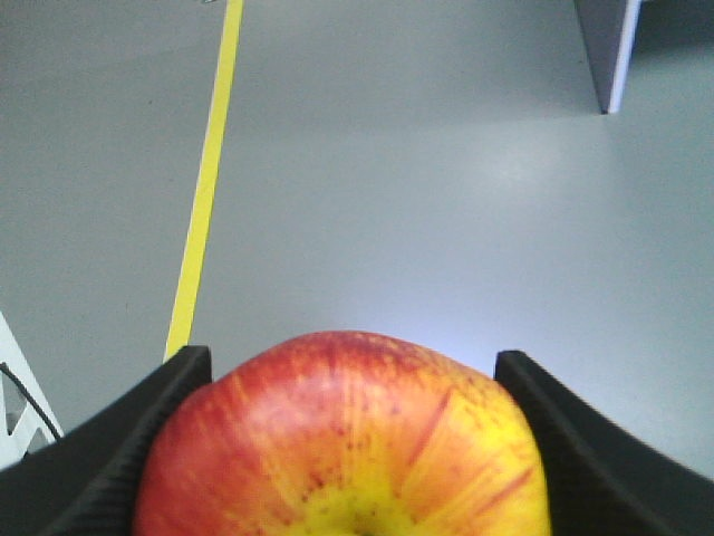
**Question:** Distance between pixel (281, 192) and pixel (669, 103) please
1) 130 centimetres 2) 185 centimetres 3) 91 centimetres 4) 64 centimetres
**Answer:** 3)

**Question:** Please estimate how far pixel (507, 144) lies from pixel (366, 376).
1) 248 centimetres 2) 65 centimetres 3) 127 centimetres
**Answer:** 3)

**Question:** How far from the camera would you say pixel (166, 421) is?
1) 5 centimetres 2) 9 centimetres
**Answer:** 2)

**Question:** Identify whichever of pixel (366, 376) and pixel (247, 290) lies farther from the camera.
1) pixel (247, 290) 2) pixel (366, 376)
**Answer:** 1)

